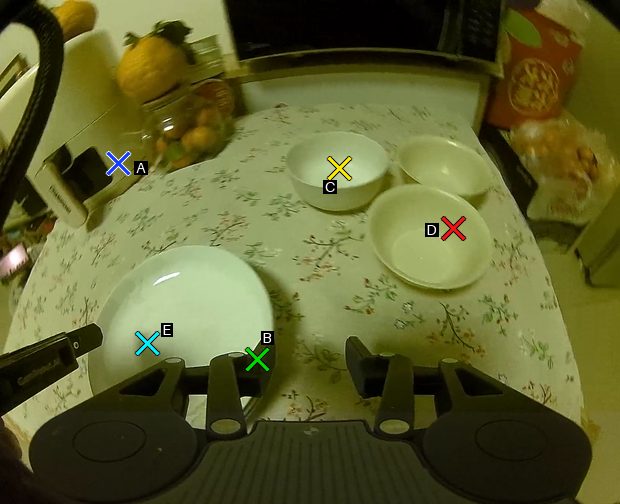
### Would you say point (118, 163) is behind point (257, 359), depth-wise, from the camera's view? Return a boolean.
True

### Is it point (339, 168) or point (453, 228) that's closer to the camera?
Point (453, 228)

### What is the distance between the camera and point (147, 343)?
224 mm

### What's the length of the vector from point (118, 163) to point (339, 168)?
346 mm

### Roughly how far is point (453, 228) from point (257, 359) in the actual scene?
244 mm

